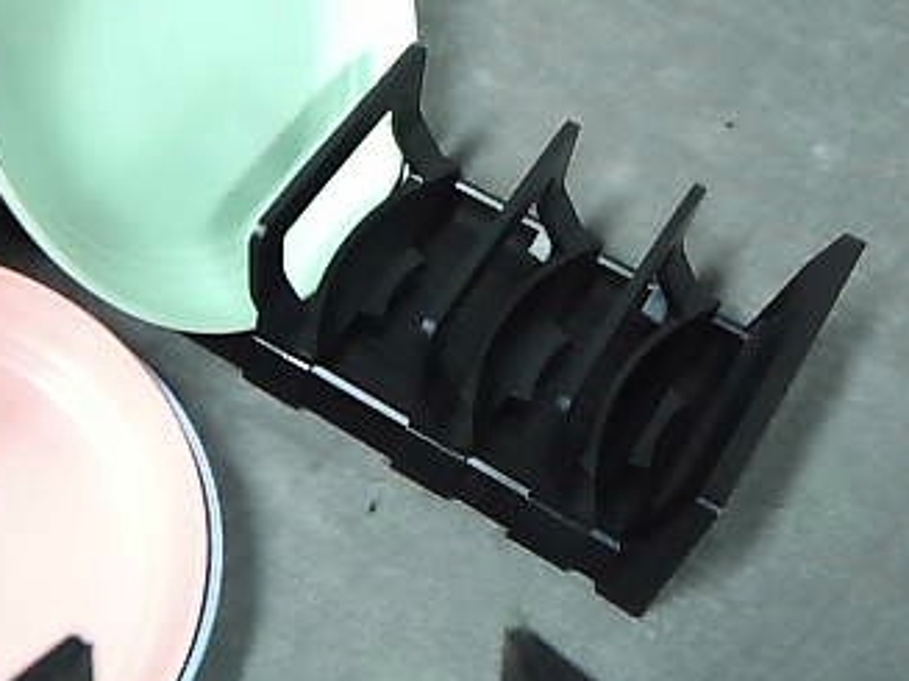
- Which side of the green plate at 148,18 do I nudge, right or left, so it ends up farther from the middle of the image?
- right
- With the least rotation, the arm should get the green plate at 148,18 off the edge of the image. Should the camera yaw right or left?
- right
